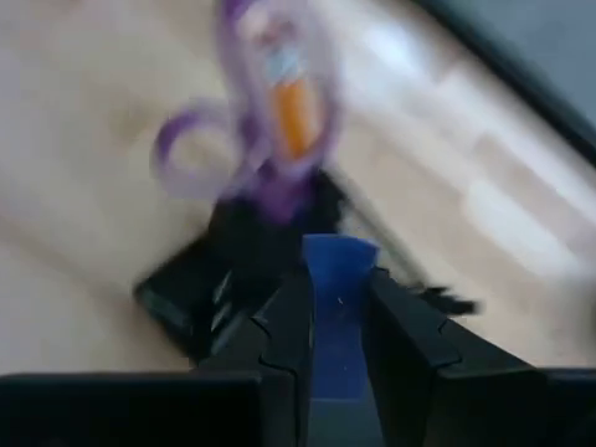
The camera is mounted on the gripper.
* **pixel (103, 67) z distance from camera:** 277 mm
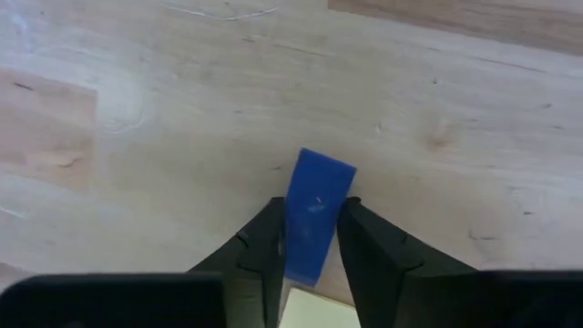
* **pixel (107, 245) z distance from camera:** 97 mm
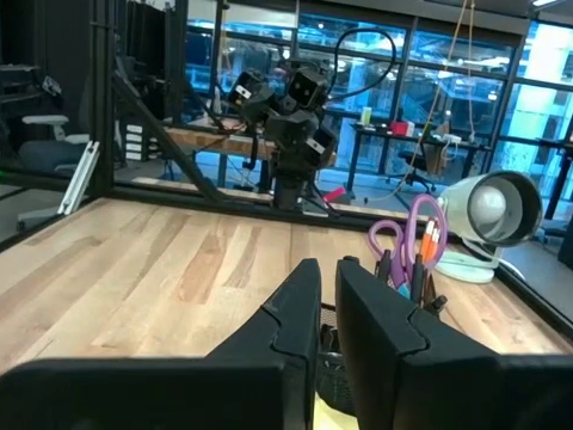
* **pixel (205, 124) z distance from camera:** 2052 mm
